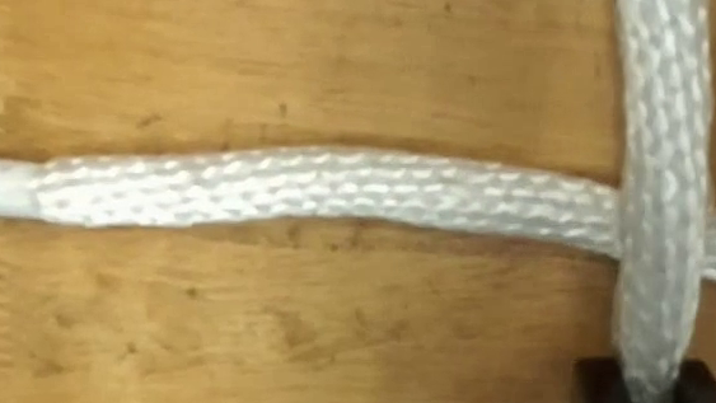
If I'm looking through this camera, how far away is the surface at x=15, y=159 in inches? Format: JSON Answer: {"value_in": 7.7}
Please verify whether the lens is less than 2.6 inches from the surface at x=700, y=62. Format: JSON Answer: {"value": false}
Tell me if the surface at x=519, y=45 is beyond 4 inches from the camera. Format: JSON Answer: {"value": true}
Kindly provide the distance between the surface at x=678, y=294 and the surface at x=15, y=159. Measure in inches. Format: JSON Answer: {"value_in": 5.2}
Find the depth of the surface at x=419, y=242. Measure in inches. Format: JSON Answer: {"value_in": 7.2}
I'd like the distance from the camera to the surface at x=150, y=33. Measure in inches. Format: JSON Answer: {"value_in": 7.3}
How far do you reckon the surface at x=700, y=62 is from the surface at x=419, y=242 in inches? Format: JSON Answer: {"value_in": 2.4}
